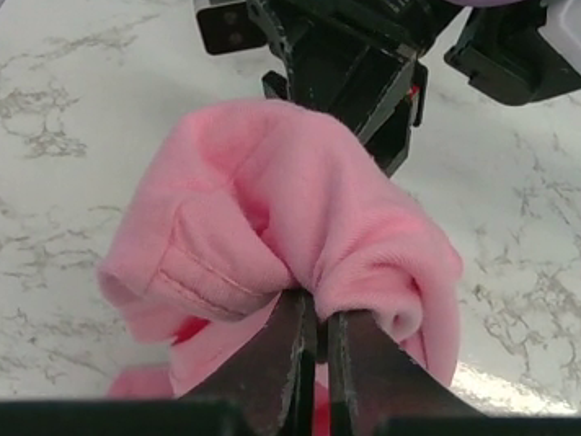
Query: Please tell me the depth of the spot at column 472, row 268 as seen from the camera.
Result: 49.9 cm.
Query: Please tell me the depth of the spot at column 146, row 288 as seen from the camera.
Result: 14.1 cm.
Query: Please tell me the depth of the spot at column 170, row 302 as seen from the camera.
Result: 14.4 cm.
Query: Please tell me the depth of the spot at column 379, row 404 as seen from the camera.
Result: 7.6 cm.
